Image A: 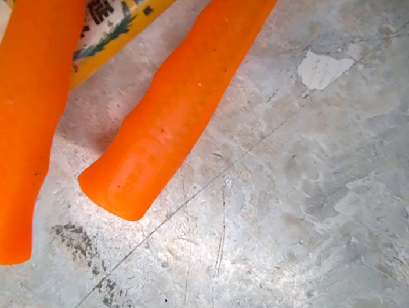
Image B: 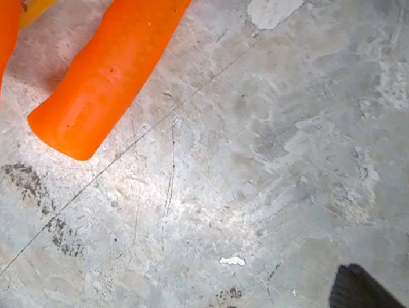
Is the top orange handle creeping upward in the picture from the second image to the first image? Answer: no
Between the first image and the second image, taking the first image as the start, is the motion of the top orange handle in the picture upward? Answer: yes
